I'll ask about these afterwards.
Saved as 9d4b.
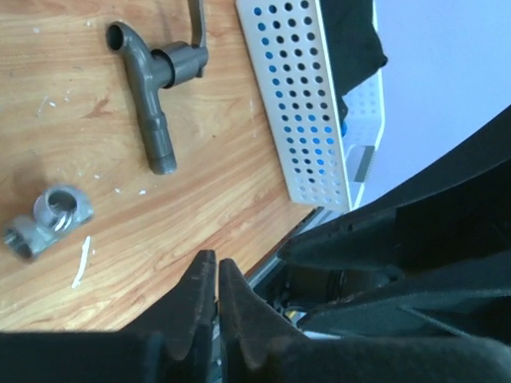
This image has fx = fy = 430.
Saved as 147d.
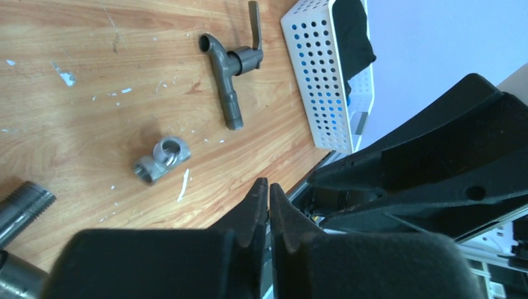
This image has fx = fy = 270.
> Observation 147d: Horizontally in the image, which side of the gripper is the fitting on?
Left
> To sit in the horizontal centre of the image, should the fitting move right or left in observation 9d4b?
Right
